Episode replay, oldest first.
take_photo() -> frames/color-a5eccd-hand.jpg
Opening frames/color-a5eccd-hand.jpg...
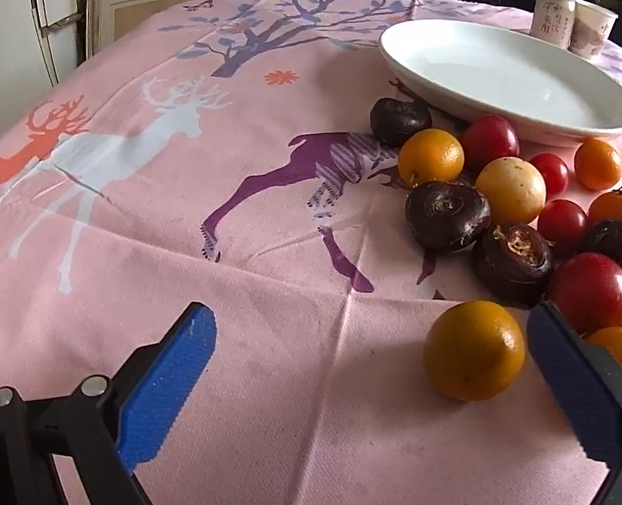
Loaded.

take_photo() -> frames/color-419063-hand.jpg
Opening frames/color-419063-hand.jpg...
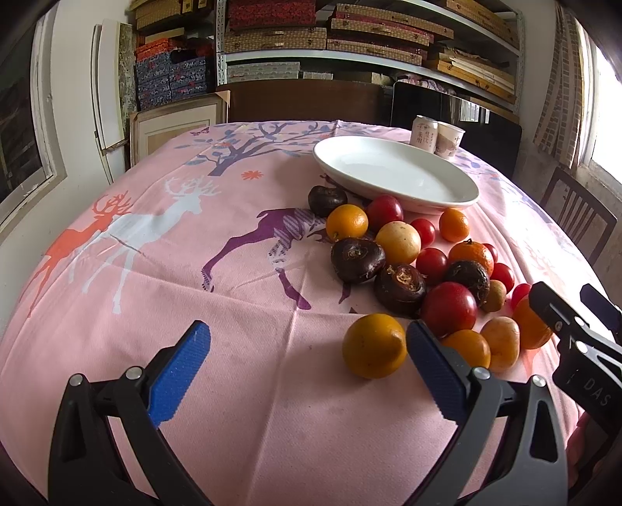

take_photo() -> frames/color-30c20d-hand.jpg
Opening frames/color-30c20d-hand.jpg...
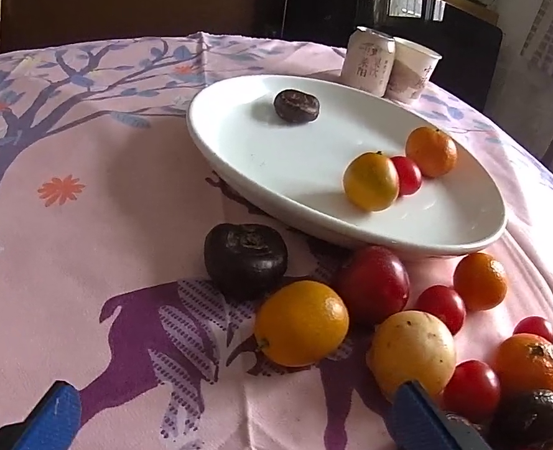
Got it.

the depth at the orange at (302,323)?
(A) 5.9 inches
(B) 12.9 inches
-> A
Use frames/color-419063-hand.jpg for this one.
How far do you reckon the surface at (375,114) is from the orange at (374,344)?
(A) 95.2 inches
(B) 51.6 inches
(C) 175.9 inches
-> B
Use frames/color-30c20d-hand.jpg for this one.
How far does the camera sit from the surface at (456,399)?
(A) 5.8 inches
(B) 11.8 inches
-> A
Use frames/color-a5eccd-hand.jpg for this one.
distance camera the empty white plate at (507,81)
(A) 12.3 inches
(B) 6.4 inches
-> A
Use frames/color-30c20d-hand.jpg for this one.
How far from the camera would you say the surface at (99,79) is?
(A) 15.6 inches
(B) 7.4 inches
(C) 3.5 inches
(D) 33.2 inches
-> A
